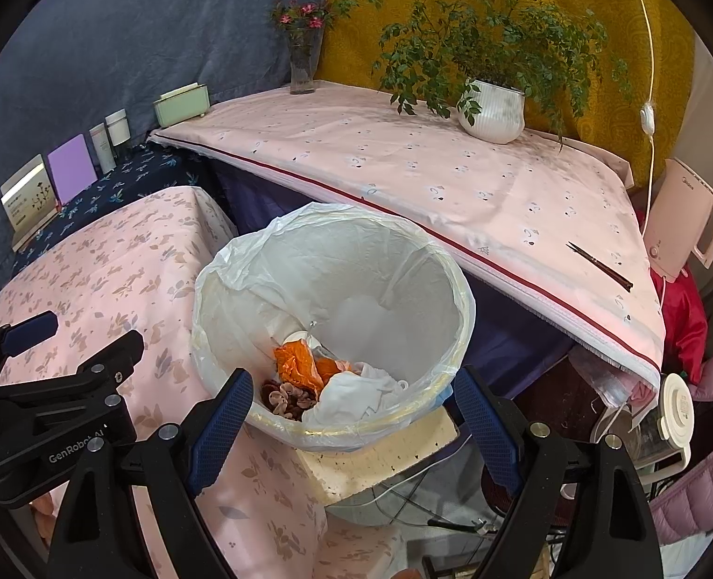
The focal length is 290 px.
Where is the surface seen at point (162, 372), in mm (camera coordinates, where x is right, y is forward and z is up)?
(-167, 201, -71)

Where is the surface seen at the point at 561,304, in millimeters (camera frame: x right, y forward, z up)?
(200, 229, -14)

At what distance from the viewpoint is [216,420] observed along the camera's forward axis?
7.7 cm

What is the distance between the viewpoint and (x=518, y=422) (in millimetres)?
74

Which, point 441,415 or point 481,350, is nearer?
point 441,415

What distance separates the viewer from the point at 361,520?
0.66 meters

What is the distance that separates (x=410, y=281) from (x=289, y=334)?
0.19m

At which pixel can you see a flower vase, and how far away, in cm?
[302,71], 86.2 cm

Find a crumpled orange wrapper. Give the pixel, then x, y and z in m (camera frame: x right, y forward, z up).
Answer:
(302, 362), at (-0.068, 0.352, -0.092)

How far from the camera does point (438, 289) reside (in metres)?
0.29

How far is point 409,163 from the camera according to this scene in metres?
0.40

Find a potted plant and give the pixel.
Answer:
(493, 110)

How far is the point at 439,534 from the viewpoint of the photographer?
614 millimetres

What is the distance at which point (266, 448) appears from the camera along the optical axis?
25.0 cm

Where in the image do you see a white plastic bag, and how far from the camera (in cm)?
(241,281), 28.2 cm

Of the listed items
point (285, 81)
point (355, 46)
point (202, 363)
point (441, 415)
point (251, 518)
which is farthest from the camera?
point (285, 81)

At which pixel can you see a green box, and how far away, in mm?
(183, 103), 673 mm

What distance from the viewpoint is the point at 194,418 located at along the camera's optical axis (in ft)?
0.25

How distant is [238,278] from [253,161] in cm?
26.6

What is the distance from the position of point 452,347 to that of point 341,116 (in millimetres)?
607

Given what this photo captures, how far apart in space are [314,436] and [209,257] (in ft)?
0.96

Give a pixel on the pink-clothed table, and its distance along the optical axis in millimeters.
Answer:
(400, 169), 379 millimeters

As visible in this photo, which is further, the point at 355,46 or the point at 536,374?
the point at 355,46
